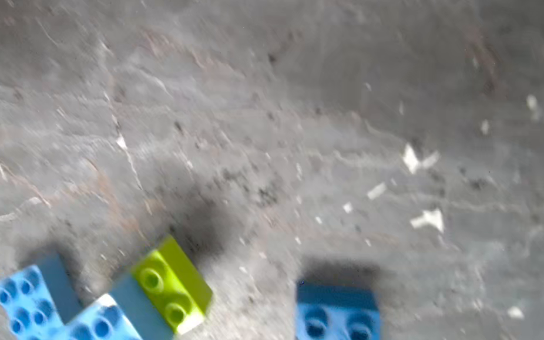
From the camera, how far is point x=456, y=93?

Somewhere near 6.9 inches.

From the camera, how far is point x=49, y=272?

Somewhere near 7.3 inches.

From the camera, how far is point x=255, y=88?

Somewhere near 7.0 inches.

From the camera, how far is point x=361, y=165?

Somewhere near 7.1 inches.

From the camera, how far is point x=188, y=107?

Somewhere near 7.1 inches.

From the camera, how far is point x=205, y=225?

Somewhere near 7.5 inches.

